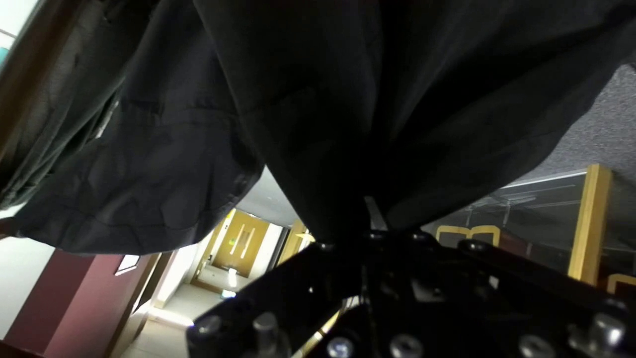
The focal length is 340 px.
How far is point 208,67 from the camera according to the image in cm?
32.8

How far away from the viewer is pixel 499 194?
3.519 meters

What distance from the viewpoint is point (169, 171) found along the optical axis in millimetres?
329

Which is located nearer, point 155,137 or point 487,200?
point 155,137

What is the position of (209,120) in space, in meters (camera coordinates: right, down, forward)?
(-0.098, -0.055, 0.322)

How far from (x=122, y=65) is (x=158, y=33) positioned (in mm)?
206

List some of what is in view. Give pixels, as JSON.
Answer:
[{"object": "jacket", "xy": [323, 109]}]

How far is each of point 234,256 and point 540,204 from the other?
16.984ft

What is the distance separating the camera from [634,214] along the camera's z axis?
264.3 cm

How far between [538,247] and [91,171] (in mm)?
4082

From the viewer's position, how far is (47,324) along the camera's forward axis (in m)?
1.494

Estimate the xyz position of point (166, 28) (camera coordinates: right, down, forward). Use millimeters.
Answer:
(-146, -150, 339)

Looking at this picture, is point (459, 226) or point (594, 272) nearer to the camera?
point (594, 272)

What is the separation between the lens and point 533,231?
392.8cm

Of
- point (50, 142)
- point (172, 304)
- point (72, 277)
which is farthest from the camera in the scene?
point (172, 304)

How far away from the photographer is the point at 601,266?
2526 mm

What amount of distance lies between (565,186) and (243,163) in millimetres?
3316

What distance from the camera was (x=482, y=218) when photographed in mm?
3908
